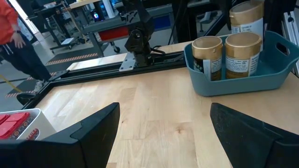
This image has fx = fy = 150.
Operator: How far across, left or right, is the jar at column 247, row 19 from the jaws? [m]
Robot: right by 0.171
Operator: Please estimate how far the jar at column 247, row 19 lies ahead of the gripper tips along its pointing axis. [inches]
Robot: 8.3
